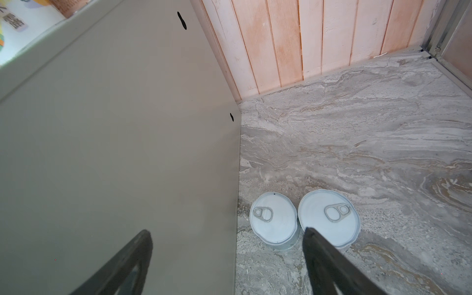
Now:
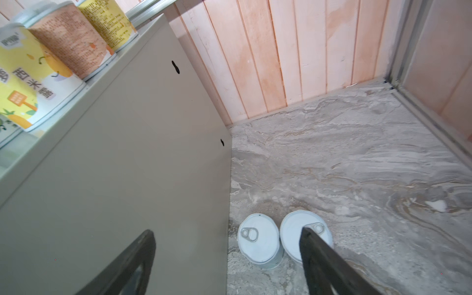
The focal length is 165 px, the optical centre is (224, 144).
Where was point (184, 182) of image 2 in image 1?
[192, 154]
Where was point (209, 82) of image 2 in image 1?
[218, 50]
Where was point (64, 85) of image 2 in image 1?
[39, 16]
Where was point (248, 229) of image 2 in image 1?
[261, 208]
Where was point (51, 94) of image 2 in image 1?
[21, 24]
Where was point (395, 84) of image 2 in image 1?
[433, 53]
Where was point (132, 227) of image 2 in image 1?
[133, 199]
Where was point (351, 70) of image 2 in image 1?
[382, 36]
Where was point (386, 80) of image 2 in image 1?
[422, 49]
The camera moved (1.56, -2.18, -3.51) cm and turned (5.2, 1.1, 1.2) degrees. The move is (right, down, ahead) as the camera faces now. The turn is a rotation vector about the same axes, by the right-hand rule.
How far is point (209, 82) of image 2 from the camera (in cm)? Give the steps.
Same point in image 1: (218, 50)
Lens distortion: small, but non-square pixels can throw off triangulation
Estimated depth ≈ 53.1 cm
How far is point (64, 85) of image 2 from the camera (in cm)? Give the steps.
Same point in image 1: (39, 16)
Lens distortion: small, but non-square pixels can throw off triangulation
Estimated depth ≈ 16.6 cm
